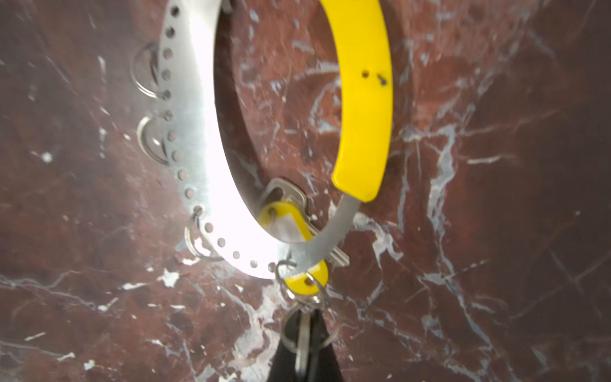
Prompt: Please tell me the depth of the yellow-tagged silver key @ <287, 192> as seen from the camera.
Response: 0.111 m

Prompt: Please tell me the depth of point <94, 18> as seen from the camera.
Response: 0.101 m

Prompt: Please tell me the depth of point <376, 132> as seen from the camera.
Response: 0.089 m

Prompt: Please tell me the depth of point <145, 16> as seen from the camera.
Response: 0.099 m

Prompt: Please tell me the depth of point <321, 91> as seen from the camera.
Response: 0.102 m

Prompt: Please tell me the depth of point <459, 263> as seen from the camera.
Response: 0.115 m

